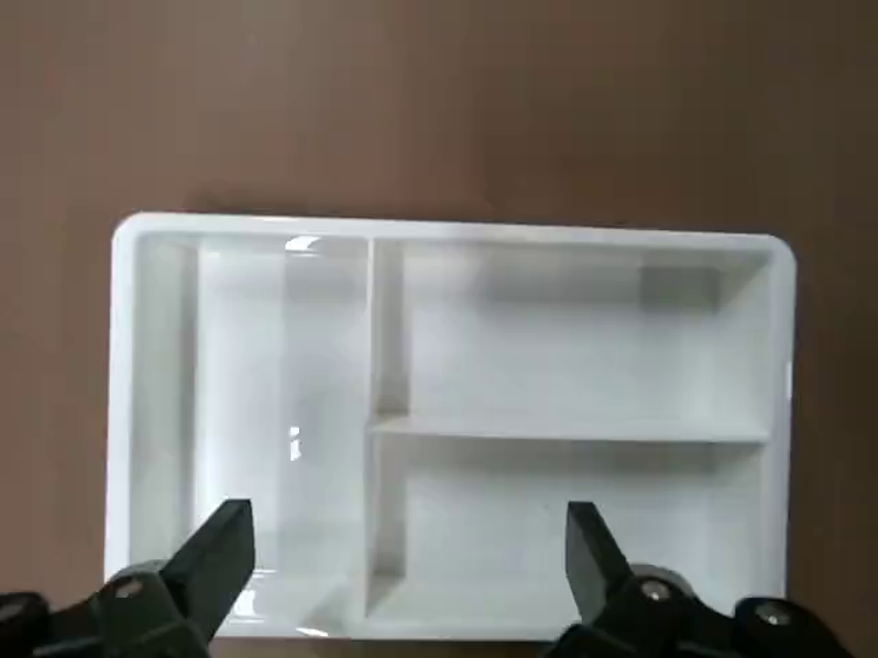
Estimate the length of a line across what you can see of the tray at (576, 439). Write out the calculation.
Physical size: about 23.6 cm
Edge pixels: (109, 423), (789, 438)
Size in the image = sqrt((789 - 109)^2 + (438 - 423)^2) = 680 px
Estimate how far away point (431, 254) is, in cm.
21.0
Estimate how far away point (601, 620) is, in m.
0.085
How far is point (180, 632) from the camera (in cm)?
7.8
